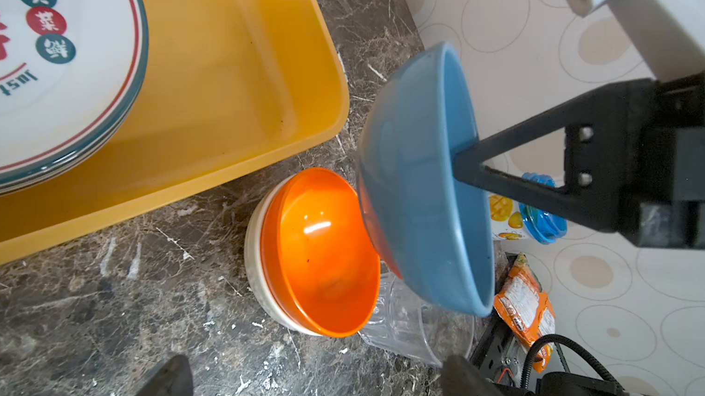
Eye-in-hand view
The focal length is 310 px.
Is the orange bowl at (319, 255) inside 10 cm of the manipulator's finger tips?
No
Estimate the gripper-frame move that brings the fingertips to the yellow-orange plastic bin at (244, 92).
6.4 cm left, 3.7 cm up, 24.4 cm forward
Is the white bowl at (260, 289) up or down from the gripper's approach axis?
Down
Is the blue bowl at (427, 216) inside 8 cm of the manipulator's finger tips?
Yes
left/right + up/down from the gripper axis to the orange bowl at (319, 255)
0.4 cm right, 7.6 cm down
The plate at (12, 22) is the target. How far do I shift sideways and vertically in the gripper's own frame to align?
17.0 cm left, 9.1 cm up
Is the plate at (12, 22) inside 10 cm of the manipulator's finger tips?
No
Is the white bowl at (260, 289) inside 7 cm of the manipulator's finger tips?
No
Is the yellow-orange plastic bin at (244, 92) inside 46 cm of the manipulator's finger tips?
Yes
